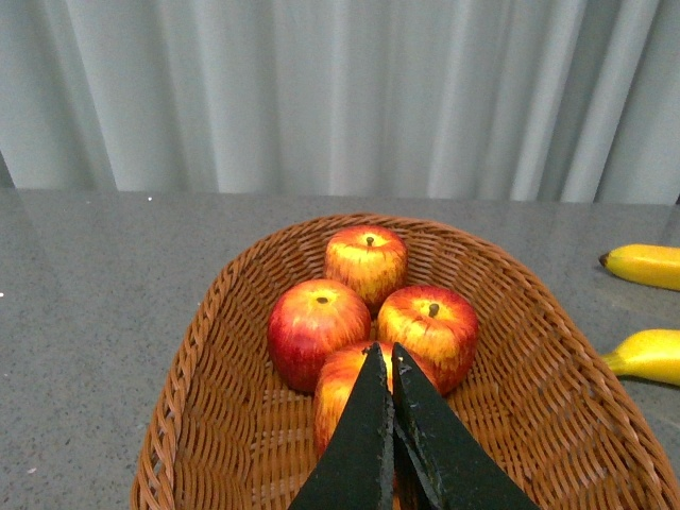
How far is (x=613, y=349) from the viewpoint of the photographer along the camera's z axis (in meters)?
0.340

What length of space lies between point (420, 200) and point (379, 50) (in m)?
0.204

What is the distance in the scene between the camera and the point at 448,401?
11.10 inches

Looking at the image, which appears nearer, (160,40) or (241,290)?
(241,290)

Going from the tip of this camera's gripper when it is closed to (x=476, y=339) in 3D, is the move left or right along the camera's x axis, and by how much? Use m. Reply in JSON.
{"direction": "right", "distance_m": 0.076}

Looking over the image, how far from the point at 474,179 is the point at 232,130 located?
34.6 cm

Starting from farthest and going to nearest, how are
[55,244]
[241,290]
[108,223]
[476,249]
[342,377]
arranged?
[108,223] → [55,244] → [476,249] → [241,290] → [342,377]

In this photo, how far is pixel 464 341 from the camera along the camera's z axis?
0.255 meters

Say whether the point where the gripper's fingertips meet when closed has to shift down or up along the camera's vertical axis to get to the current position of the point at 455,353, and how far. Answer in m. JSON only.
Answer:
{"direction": "down", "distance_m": 0.034}

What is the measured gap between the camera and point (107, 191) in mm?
618

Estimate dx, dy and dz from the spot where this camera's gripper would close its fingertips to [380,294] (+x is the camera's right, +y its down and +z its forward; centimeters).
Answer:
(2.3, 0.5, 22.4)

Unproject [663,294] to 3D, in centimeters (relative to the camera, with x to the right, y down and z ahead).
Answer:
(31.5, 3.3, 40.8)

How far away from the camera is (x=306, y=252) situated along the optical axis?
37.8 centimetres

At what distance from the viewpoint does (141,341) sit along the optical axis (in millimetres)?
343

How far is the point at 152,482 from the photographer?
17.5 centimetres

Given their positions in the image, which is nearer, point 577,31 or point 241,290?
point 241,290

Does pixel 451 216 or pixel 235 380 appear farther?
pixel 451 216

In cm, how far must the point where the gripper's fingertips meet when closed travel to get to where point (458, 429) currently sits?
3.4

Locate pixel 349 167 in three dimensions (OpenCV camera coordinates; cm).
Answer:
(1.3, -13.1, 59.4)

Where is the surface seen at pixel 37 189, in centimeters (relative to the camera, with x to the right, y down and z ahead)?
(-44.9, -10.6, 62.4)

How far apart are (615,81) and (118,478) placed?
2.109 feet

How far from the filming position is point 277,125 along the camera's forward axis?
59.5 centimetres

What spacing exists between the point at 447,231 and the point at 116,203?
1.511ft

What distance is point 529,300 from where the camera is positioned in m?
0.296

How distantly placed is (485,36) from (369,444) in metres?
0.560

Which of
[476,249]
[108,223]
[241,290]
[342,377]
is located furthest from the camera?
[108,223]

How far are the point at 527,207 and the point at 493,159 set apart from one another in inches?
3.23
